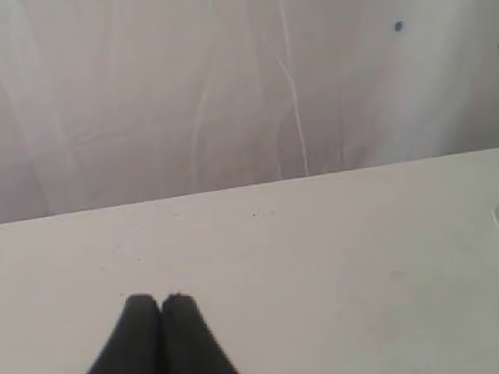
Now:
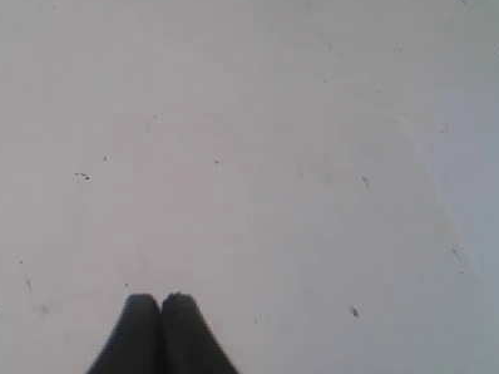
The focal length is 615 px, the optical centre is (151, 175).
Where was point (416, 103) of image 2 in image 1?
out of view
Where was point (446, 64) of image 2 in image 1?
out of view
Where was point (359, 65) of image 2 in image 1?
out of view
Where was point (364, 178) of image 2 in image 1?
out of view
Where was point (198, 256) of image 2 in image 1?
out of view
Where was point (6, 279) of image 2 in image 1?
out of view
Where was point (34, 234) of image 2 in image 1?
out of view
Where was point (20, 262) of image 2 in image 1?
out of view
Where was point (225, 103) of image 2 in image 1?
out of view
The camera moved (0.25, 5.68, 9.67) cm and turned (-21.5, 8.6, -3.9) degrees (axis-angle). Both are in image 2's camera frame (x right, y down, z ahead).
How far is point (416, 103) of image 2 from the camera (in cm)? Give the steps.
In image 1: out of view, so can't triangulate
Depth by eye ≈ 34.7 cm
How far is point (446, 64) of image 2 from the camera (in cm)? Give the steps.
In image 1: out of view, so can't triangulate
Depth by eye ≈ 37.0 cm
